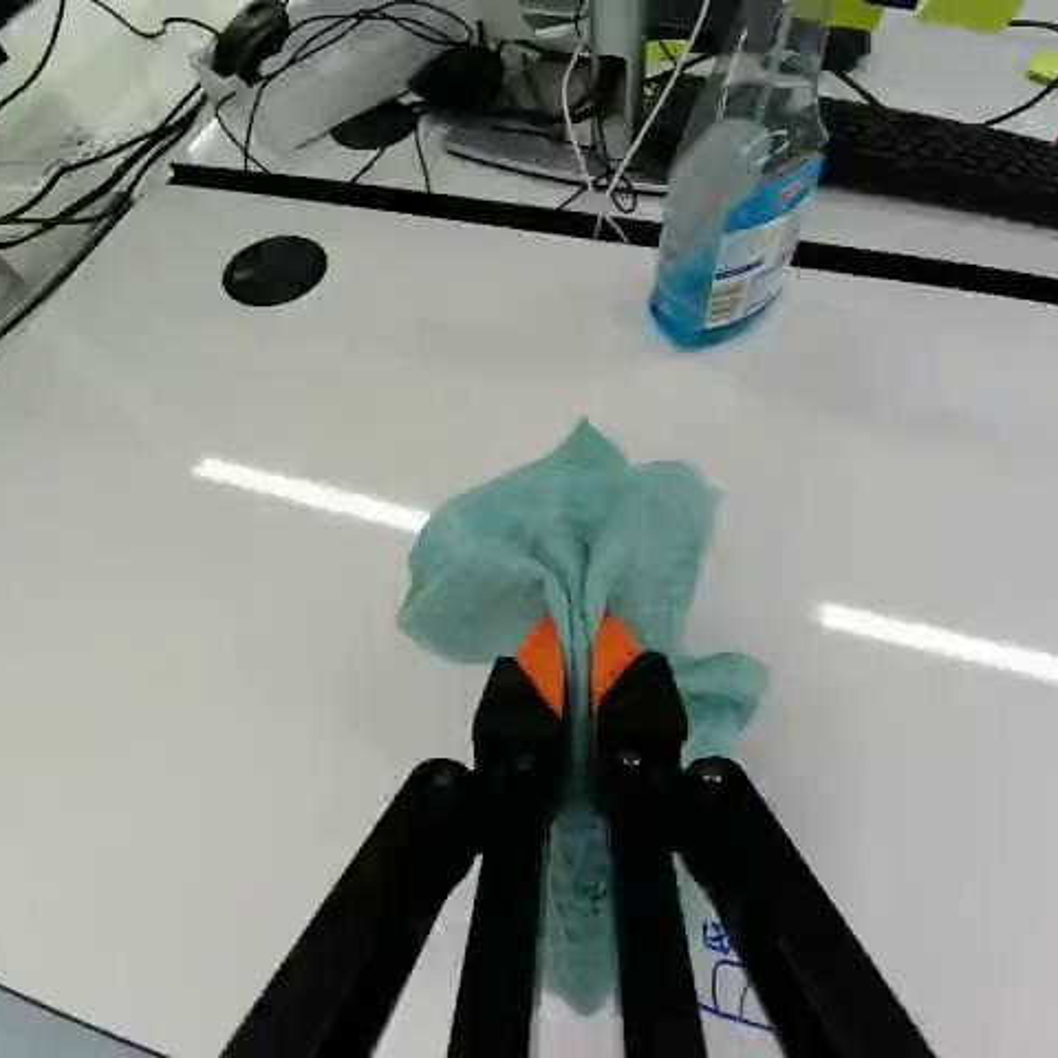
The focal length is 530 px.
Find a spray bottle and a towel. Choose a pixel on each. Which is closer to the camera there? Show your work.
Spray bottle: pixel (741, 199), depth: about 29.9 cm
Towel: pixel (587, 532), depth: about 18.3 cm
Compare the depths: 18.3 < 29.9
Closer to the camera: towel
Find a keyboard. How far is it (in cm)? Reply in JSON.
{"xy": [973, 166], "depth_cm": 43.2}
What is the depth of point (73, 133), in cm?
58.2
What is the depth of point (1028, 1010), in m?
0.224
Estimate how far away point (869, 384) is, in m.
0.377
